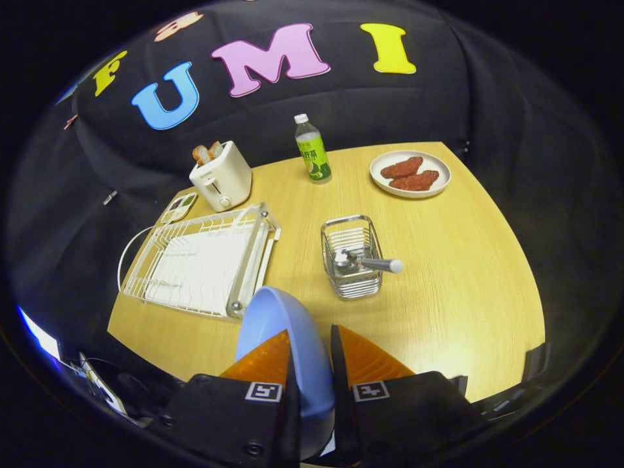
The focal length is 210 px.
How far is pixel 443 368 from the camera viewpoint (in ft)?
0.63

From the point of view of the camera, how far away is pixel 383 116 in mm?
624

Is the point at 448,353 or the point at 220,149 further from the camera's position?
the point at 220,149

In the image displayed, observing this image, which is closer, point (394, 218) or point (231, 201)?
point (394, 218)

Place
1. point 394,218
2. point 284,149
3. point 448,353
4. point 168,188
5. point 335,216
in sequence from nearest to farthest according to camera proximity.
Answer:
point 448,353 → point 394,218 → point 335,216 → point 284,149 → point 168,188

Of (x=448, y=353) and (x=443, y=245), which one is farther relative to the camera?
(x=443, y=245)

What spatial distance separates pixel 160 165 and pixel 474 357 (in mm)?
1210

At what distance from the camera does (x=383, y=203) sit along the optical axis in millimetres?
445

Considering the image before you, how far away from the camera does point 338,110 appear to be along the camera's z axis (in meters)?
0.61

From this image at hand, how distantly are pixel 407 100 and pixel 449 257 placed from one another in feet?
2.16

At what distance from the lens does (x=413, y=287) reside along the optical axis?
0.985ft

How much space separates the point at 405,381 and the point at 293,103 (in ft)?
2.59

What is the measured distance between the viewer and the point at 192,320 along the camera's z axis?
1.198 ft

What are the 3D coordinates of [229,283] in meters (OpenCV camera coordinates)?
(-0.166, 0.111, 0.394)

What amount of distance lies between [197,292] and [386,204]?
18.47 inches

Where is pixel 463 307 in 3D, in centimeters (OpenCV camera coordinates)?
(23.0, 12.6, 24.6)

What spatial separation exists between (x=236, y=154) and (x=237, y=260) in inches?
15.53

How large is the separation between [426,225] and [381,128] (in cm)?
52.0

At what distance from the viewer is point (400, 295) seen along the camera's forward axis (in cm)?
29.9

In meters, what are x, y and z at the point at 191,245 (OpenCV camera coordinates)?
(-0.335, 0.032, 0.523)

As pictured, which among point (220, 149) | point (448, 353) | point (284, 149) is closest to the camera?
point (448, 353)

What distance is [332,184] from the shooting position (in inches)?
21.26

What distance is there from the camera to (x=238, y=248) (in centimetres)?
45.4
